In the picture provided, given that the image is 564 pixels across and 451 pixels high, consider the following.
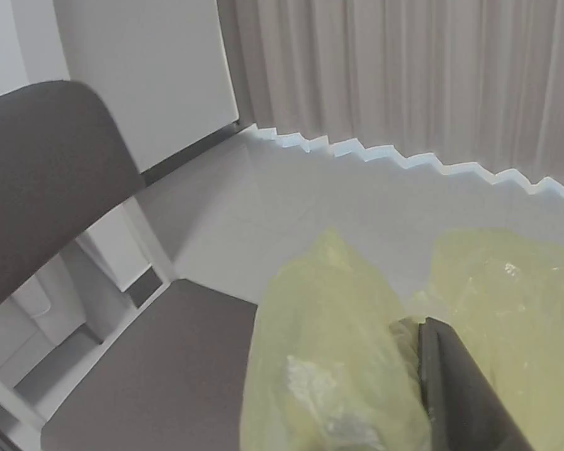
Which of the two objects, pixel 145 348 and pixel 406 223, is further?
pixel 406 223

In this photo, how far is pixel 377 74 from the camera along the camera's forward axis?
4.593ft

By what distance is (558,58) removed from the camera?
0.78m

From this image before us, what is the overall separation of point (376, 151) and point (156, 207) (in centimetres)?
117.5

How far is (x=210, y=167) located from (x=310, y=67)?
0.81 meters

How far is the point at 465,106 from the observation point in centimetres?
118.4

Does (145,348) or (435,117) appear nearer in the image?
(145,348)

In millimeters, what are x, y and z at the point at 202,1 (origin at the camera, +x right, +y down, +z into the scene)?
(-566, -1260, 1720)

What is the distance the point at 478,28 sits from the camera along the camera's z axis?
3.164 feet

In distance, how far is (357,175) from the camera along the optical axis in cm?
156.4

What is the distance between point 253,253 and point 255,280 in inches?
5.58

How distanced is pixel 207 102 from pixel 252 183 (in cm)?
69.3

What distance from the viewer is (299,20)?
147.1 cm

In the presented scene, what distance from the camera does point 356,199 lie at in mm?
1419

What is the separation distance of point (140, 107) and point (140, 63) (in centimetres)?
23.0

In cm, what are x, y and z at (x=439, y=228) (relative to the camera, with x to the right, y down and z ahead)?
(58.1, 2.5, 114.3)

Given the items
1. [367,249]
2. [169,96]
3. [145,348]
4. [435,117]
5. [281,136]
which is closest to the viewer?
[145,348]

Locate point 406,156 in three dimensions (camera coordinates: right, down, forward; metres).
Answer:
(0.611, -0.336, 1.523)

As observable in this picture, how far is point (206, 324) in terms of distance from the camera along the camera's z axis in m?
0.52

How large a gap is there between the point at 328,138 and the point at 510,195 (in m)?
1.01

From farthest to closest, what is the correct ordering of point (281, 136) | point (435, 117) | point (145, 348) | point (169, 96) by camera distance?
point (281, 136) → point (169, 96) → point (435, 117) → point (145, 348)

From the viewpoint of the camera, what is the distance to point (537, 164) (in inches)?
42.38
